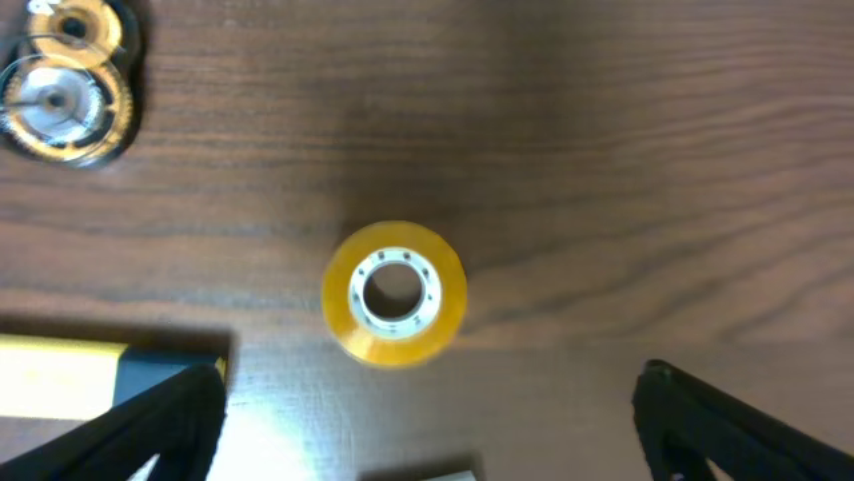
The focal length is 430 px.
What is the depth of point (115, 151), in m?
0.165
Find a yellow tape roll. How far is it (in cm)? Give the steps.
Pixel: (398, 341)
Opposite edges: (394, 222), (394, 366)
Apparent size = 366 − 222 = 144 px
Actual size ≈ 5.5 cm
Distance = focal length × actual size ÷ apparent size = 430 × 5.5 ÷ 144 = 16.4 cm
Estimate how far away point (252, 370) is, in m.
0.173
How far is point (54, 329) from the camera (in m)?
0.162
